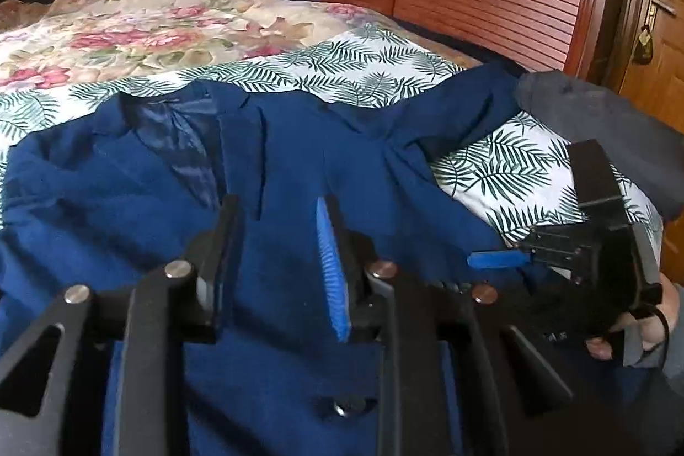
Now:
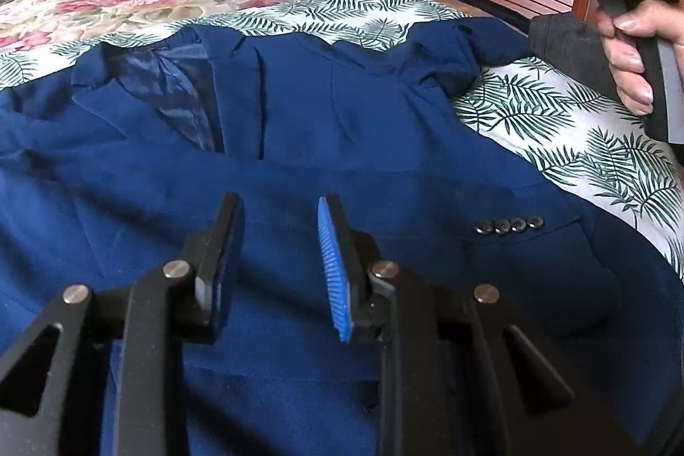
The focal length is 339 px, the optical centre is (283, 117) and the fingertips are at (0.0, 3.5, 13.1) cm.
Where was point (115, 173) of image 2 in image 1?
[136, 221]
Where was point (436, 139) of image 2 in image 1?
[408, 203]
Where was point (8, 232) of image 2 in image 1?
[52, 274]
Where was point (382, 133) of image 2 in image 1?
[363, 197]
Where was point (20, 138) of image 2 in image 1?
[51, 186]
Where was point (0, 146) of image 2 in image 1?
[35, 193]
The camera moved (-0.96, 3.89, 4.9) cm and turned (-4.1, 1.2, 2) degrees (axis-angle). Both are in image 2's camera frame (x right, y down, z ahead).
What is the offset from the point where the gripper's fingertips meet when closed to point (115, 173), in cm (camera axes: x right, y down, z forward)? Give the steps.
Match in image 1: (136, 221)
Lens distortion: too large to triangulate
Estimated depth ≈ 21.8 cm
Right of the camera ≈ -12.0 cm
Down from the camera ≈ 4.0 cm
From the fingertips = (right, down, depth) − fingertips = (-12.0, 4.0, 21.8) − (0.0, 3.5, 13.1) = (-12.0, 0.5, 8.7) cm
Between the fingers? no
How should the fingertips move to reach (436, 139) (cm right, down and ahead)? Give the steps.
Match in image 1: (408, 203)
Lens distortion: too large to triangulate
Estimated depth ≈ 26.1 cm
Right of the camera ≈ 12.7 cm
Down from the camera ≈ 1.9 cm
From the fingertips = (right, down, depth) − fingertips = (12.7, 1.9, 26.1) − (0.0, 3.5, 13.1) = (12.7, -1.6, 13.0) cm
Between the fingers? no
